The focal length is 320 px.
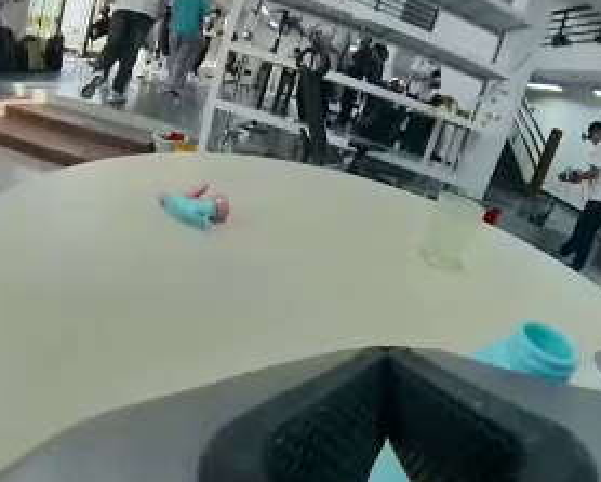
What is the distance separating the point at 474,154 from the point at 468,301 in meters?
2.346

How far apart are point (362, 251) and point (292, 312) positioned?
17.8 centimetres

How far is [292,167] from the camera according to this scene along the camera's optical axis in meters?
0.741

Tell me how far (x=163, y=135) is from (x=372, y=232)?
2.547 metres

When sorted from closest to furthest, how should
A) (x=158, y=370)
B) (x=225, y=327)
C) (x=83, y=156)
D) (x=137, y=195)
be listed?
(x=158, y=370), (x=225, y=327), (x=137, y=195), (x=83, y=156)

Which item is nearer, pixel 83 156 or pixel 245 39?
pixel 245 39

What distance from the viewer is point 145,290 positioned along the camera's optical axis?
11.37 inches

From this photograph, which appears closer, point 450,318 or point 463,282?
point 450,318

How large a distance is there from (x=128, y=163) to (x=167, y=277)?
30.0cm

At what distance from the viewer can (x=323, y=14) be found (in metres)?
1.945

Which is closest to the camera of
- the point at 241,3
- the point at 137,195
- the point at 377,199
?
the point at 137,195

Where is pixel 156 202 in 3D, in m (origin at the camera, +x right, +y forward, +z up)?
(-0.191, 0.430, 0.047)

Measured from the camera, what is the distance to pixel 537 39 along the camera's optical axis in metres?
1.699

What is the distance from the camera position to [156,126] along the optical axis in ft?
8.607

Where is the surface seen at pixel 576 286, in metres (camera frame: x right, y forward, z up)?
(0.525, 0.498, -0.108)

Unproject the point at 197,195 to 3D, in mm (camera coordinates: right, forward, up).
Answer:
(-140, 444, 59)

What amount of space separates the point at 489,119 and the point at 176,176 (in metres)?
2.316

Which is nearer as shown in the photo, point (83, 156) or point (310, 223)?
point (310, 223)

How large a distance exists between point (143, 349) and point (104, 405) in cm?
5.2

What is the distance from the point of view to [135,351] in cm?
23.3

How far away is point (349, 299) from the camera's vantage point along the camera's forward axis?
13.75 inches

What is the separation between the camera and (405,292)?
15.02 inches

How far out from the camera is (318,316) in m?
0.314
